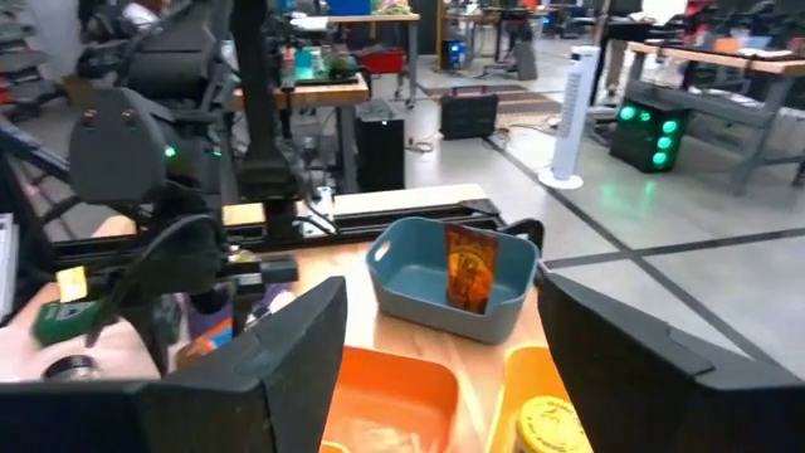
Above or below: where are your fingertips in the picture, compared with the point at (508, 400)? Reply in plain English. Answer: The fingertips appear above the point at (508, 400) in the picture.
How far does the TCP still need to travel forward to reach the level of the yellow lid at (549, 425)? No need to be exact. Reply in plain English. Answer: About 12 centimetres.
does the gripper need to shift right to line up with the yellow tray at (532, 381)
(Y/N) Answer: Y
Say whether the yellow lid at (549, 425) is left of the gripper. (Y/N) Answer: N
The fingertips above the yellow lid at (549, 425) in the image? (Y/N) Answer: Y.
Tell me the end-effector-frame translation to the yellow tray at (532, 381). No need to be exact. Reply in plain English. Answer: Move the gripper 12 centimetres to the right, 22 centimetres down and 22 centimetres forward.
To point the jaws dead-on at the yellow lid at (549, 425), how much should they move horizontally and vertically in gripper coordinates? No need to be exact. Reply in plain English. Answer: The sideways and vertical offset from the gripper's axis to the yellow lid at (549, 425) is 9 centimetres to the right and 17 centimetres down.
